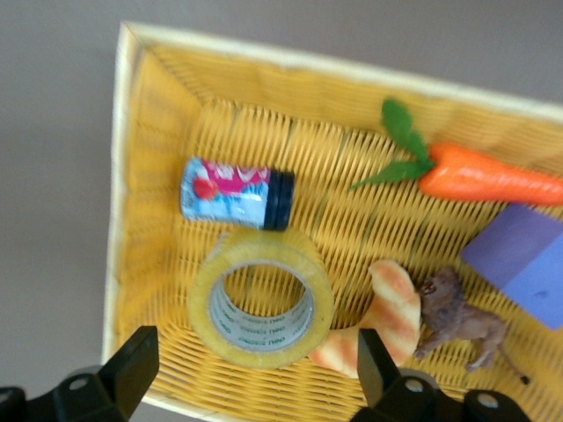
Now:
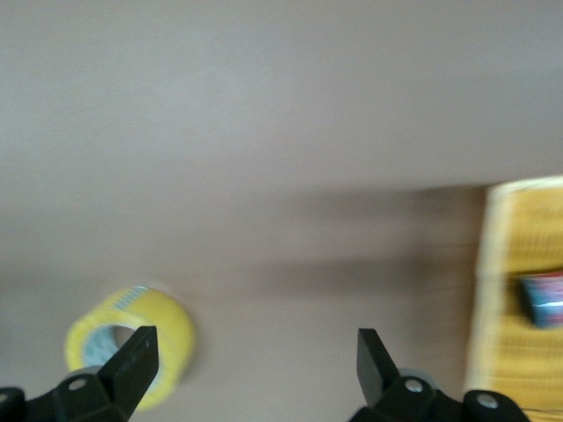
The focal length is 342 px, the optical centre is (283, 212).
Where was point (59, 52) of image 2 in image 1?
out of view
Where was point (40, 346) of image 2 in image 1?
out of view
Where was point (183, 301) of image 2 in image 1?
out of view
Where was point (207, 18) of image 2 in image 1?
out of view
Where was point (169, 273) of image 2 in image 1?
out of view
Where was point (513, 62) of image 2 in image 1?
out of view
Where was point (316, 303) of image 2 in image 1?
out of view
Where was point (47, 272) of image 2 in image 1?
out of view
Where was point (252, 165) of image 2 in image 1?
out of view
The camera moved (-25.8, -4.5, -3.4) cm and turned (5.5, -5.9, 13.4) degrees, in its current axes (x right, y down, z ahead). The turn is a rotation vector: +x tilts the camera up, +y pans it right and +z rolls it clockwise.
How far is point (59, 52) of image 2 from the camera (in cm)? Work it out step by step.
Same point in image 1: out of view, so can't triangulate
Depth by eye ≈ 32.1 cm
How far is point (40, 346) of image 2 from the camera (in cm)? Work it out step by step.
Same point in image 1: out of view, so can't triangulate
Depth by eye ≈ 38.4 cm
